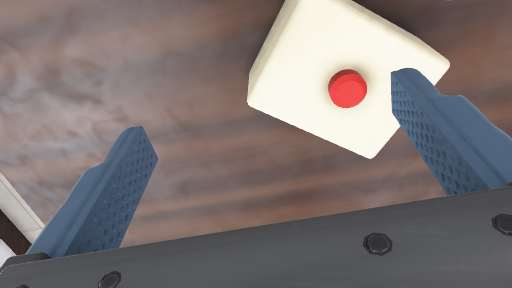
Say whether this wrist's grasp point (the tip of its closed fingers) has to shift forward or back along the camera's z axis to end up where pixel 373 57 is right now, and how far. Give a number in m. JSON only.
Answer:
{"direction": "forward", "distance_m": 0.045}

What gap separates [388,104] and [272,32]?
0.089 meters

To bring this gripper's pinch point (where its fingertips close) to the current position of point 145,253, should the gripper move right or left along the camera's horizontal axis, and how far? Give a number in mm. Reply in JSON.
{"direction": "left", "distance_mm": 26}

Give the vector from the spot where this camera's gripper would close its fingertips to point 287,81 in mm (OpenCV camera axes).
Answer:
(16, -27, 54)

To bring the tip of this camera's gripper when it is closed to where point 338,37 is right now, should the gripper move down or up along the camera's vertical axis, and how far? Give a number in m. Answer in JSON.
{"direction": "up", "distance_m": 0.049}

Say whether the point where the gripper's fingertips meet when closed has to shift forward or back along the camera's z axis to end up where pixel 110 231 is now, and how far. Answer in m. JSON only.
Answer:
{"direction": "back", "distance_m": 0.036}

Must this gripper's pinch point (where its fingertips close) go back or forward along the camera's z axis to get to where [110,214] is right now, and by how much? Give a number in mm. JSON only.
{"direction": "back", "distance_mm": 33}

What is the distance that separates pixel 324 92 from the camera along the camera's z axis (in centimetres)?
21.0

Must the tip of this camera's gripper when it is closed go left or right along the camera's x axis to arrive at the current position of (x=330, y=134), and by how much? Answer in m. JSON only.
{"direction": "right", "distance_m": 0.046}

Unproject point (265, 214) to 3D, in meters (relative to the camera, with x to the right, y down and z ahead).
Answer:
(0.010, 0.072, 0.345)

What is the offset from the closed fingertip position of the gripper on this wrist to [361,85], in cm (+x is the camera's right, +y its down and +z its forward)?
(5.7, -2.2, 4.3)

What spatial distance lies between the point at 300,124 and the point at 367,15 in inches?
2.98

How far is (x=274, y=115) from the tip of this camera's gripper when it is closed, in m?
0.068

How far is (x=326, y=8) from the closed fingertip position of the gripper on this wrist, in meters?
0.077

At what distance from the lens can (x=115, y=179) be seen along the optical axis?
0.125 meters

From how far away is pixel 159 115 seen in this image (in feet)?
0.929

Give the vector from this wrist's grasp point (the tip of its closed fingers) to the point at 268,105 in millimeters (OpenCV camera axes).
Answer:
(4, -13, 63)

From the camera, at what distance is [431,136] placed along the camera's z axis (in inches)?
4.18

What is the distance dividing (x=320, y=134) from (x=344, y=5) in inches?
3.22

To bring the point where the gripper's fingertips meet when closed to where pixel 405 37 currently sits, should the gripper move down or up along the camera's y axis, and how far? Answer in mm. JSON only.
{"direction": "up", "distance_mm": 49}
